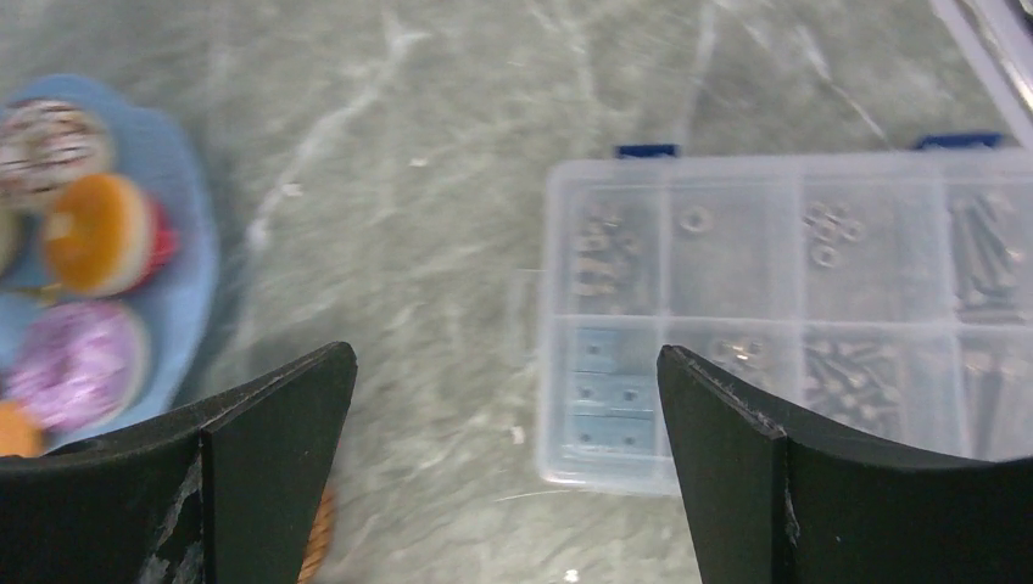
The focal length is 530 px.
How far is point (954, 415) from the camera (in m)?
0.21
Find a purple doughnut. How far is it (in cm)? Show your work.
Pixel: (79, 365)
Opposite edges: (34, 323), (127, 405)
Apparent size = √((127 - 34)² + (405 - 323)²) = 124 px
True size ≈ 6.5 cm
Distance from the camera = focal length · true size / apparent size = 530 · 6.5 / 124 = 27.8 cm
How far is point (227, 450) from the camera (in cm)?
8.4
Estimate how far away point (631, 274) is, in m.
0.24
